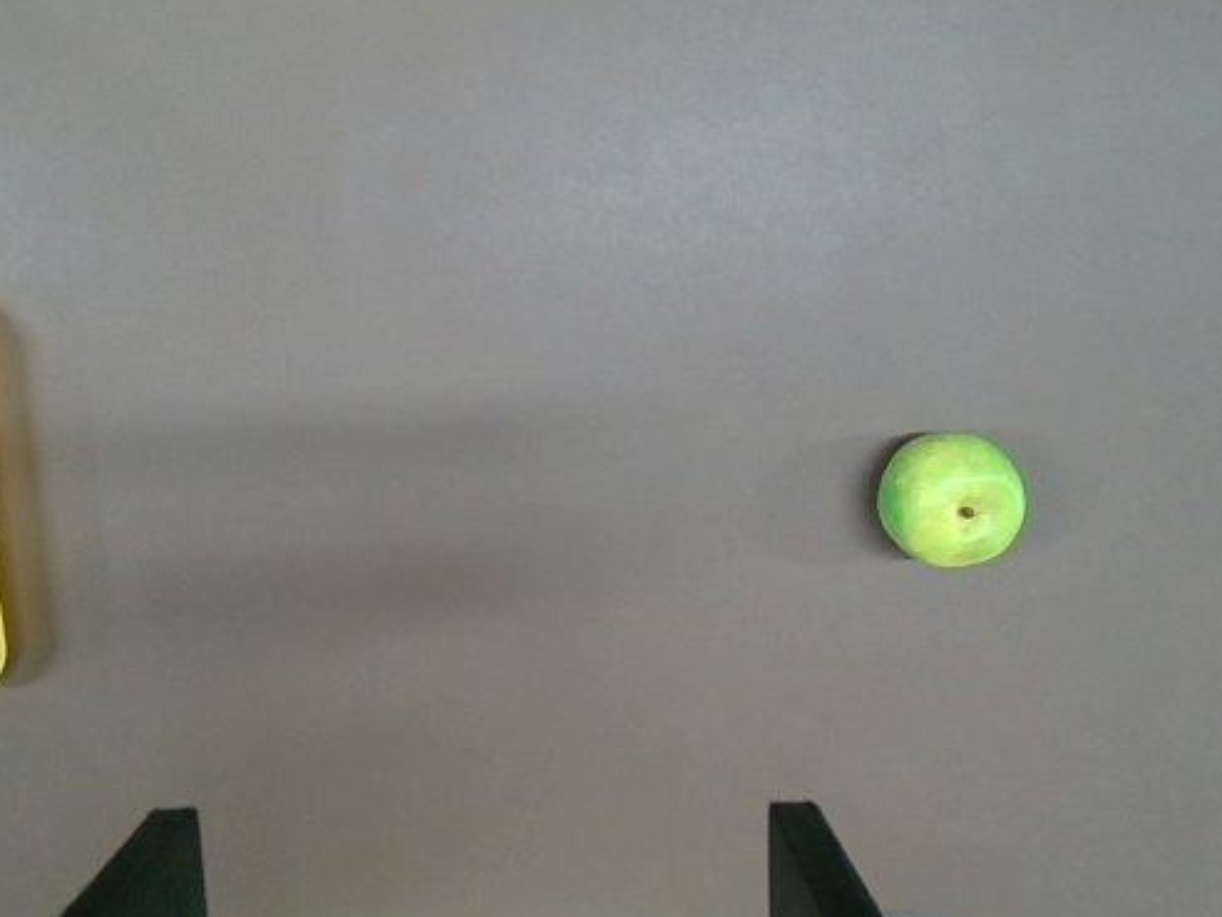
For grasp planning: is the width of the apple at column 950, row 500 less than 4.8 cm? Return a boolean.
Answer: false
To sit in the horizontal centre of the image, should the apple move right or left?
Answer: left
